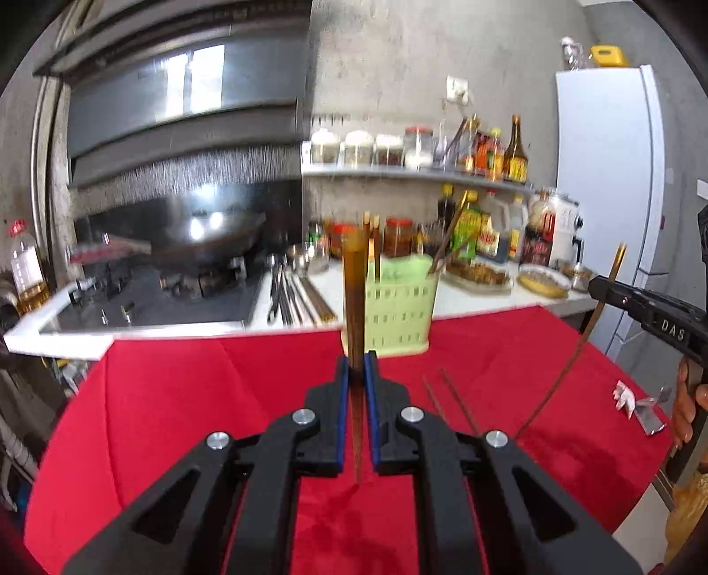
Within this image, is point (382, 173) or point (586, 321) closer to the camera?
point (382, 173)

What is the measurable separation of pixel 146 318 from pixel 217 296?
0.596 ft

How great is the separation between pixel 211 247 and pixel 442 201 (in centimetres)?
72.1

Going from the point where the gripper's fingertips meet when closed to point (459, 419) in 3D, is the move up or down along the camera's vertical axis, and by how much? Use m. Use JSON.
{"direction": "down", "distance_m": 0.119}

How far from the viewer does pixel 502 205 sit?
82.4cm

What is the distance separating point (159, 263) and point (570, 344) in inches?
34.50

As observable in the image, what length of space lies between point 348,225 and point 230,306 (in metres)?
0.432

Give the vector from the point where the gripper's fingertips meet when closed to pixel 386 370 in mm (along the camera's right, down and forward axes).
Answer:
(50, 72, 261)

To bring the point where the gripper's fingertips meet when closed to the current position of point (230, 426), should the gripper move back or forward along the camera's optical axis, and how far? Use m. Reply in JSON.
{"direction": "forward", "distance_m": 0.151}

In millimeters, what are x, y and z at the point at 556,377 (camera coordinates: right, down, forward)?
(341, 134, 351)

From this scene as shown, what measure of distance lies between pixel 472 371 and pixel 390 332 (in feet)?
0.477

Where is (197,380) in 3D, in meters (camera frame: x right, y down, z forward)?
(-0.231, 0.122, 0.344)

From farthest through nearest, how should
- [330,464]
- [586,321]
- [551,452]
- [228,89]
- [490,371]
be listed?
1. [586,321]
2. [228,89]
3. [490,371]
4. [551,452]
5. [330,464]

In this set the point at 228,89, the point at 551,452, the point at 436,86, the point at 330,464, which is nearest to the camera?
the point at 330,464

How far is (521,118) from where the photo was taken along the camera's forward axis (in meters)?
0.762

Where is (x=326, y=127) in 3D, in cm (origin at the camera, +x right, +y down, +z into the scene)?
(-8.0, -51.6, 70.9)

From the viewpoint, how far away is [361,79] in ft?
2.129

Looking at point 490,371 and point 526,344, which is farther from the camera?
point 526,344

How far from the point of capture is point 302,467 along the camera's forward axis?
64 millimetres

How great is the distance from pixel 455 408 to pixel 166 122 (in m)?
0.994

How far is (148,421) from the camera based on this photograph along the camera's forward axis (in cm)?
25.8

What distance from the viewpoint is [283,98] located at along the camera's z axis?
0.600 m

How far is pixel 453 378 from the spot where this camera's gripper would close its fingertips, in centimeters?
29.7

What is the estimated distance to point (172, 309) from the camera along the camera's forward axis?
513mm

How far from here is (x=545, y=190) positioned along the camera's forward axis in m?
0.708

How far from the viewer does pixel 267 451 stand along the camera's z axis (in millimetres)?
62

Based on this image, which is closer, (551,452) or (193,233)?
(551,452)
